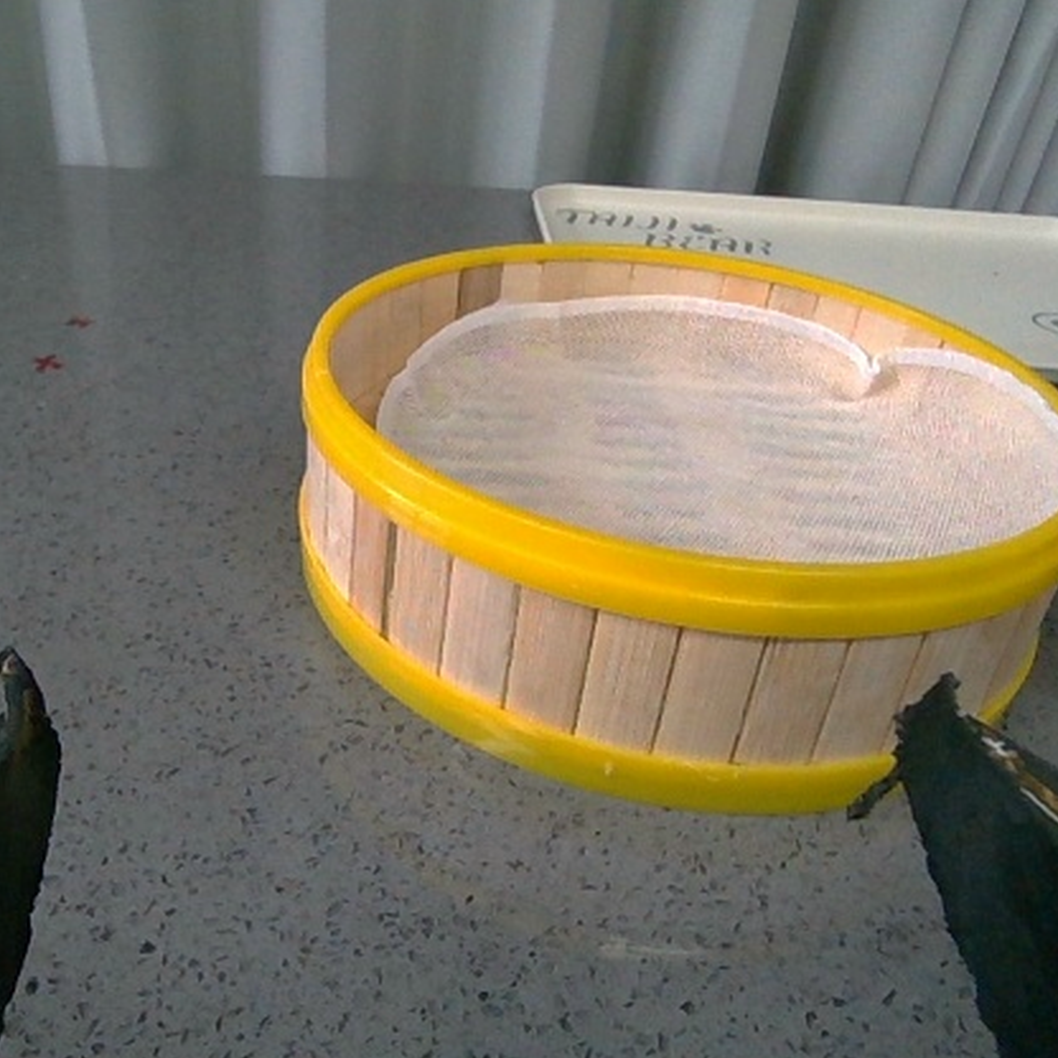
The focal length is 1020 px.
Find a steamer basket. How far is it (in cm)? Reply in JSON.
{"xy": [626, 670], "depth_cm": 21.8}
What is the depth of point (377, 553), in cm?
24.8
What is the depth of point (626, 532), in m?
0.283
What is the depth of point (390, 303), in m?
0.342
